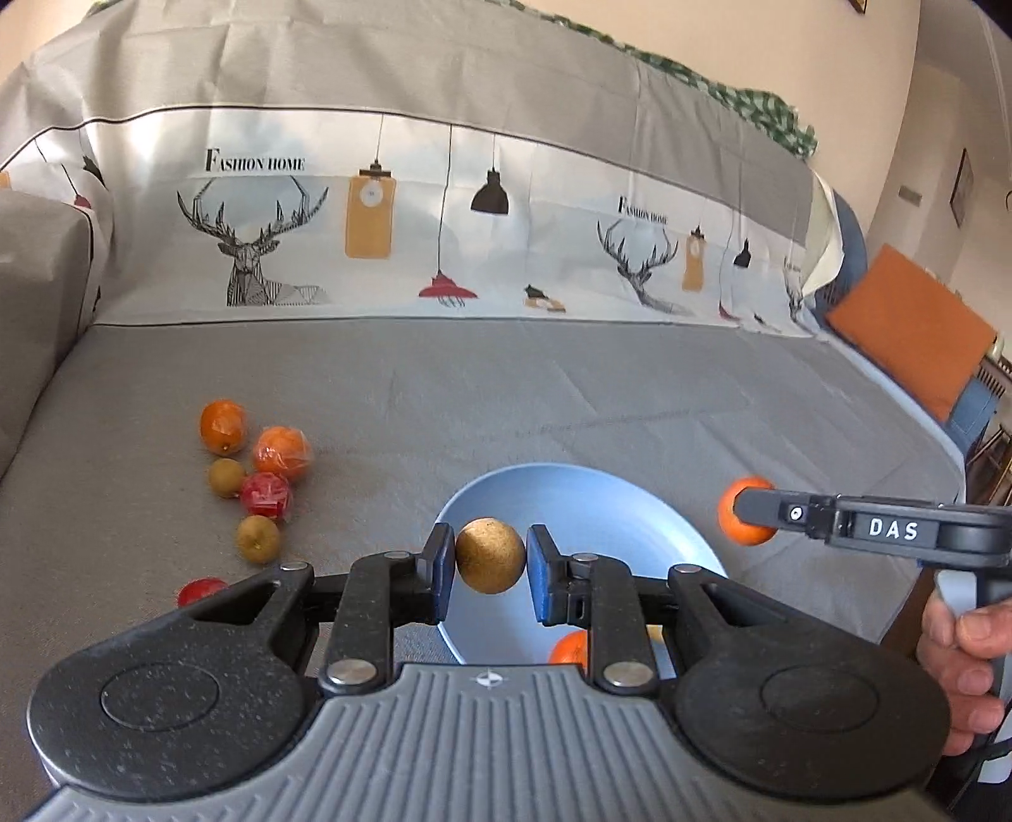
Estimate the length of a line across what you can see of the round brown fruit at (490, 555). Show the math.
Real span ≈ 2.4 cm
Edge pixels: (490, 518), (490, 594)
Span in pixels = 594 - 518 = 76 px
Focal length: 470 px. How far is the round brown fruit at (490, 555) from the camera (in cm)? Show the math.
Depth = focal length * real span / span in pixels = 470 * 2.4 / 76 = 14.8 cm
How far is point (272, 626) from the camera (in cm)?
6.9
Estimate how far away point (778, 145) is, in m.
0.836
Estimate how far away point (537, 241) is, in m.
0.658
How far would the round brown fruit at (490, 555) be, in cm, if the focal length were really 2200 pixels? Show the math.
Depth = focal length * real span / span in pixels = 2200 * 2.4 / 76 = 69.5 cm
